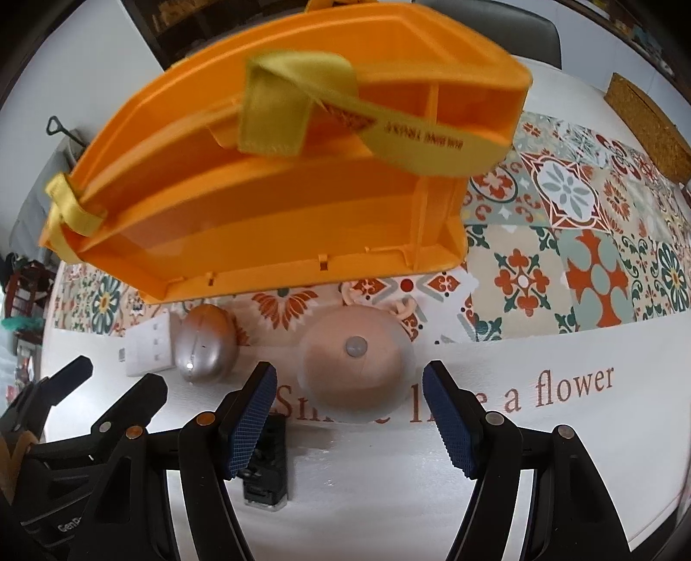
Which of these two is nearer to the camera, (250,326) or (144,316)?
(250,326)

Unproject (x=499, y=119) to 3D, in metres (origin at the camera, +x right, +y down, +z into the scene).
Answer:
(0.052, -0.062, 0.066)

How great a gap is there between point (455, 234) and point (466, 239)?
0.014m

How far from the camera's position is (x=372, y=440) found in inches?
6.14

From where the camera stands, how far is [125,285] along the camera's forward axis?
23.9 cm

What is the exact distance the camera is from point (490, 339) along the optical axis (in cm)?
16.4

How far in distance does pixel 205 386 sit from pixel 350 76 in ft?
0.715

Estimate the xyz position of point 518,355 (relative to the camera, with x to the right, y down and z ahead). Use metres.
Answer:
(0.118, 0.041, 0.157)

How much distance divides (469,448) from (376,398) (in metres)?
0.074

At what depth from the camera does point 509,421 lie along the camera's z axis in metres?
0.071

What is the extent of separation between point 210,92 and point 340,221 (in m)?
0.200

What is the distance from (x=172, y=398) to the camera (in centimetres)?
18.3

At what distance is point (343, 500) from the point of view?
0.144m

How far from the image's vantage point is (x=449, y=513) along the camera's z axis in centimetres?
12.9

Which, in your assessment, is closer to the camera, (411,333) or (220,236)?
(220,236)

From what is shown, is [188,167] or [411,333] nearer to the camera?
[188,167]

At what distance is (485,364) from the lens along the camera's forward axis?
160mm

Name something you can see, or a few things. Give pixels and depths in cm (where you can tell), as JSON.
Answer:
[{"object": "white USB hub", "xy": [146, 345], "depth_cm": 18.9}, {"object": "orange crate", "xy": [276, 207], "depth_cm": 12.6}, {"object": "small black adapter", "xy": [268, 465], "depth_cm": 14.1}, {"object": "silver egg-shaped case", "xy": [207, 350], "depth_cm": 16.5}, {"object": "wicker box", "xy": [648, 125]}, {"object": "pink round dome", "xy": [356, 367], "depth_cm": 14.0}]
